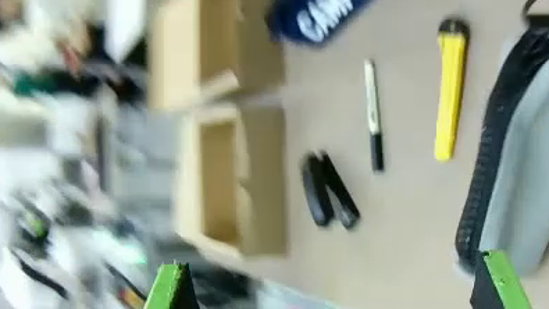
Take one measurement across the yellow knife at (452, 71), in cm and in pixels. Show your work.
Physical size ≈ 14.6 cm
Opposite edges: (449, 159), (454, 17)
Size in pixels = √((454 - 449)² + (159 - 17)²) = 142 px
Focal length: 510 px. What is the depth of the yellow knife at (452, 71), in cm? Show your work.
Distance from the camera = focal length · physical size / size in pixels = 510 · 14.6 / 142 = 52.4 cm
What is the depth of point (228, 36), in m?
0.976
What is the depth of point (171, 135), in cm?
427.8
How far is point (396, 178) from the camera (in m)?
0.590
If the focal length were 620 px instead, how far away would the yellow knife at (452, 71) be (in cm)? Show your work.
Distance from the camera = focal length · physical size / size in pixels = 620 · 14.6 / 142 = 63.7 cm
